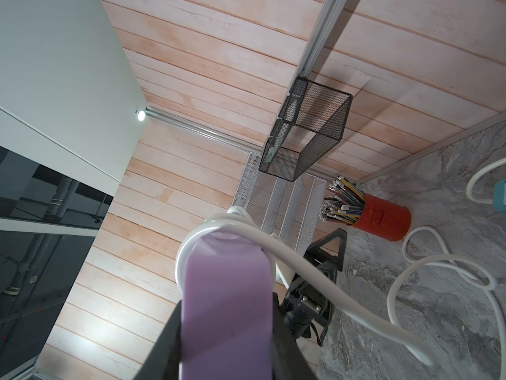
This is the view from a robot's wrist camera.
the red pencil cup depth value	0.53 m
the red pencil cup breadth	0.11 m
